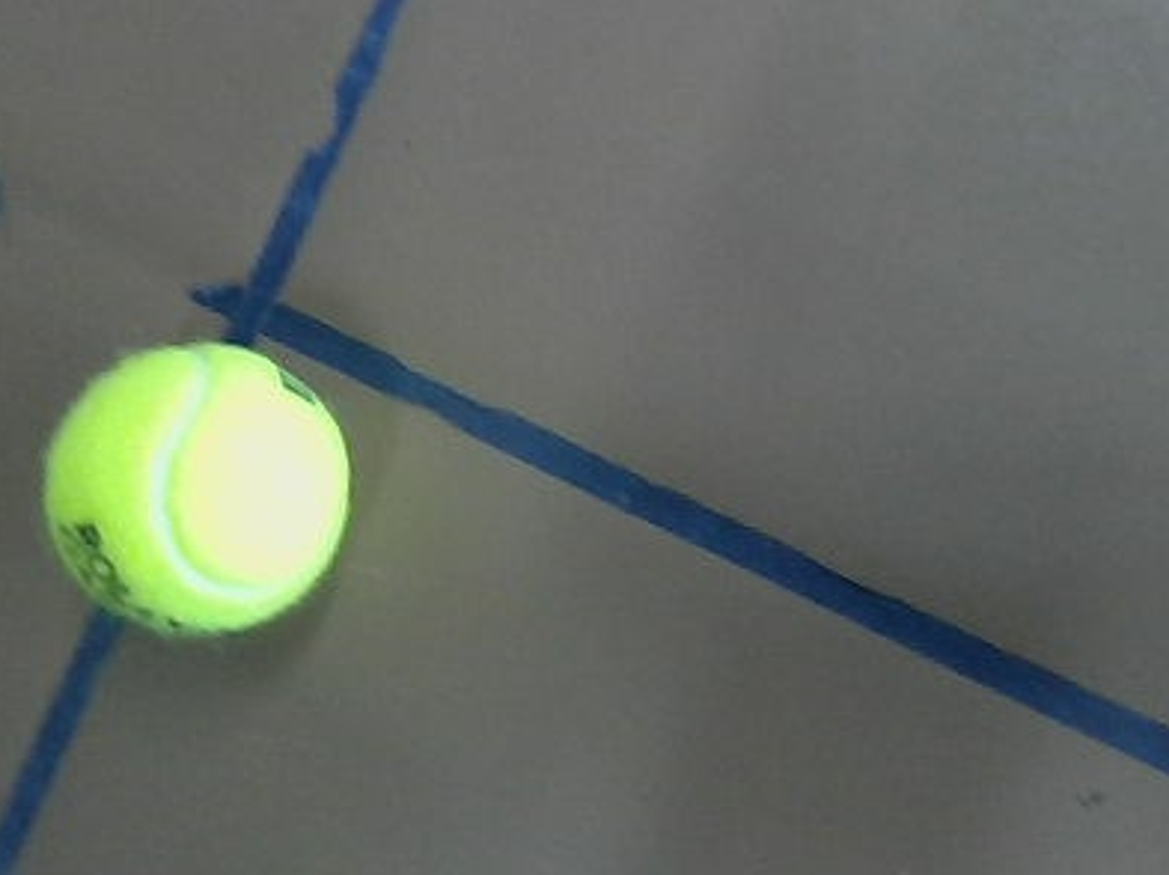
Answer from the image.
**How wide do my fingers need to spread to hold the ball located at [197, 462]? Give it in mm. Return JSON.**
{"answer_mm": 66}

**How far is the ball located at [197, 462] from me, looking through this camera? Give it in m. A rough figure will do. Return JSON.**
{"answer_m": 0.31}

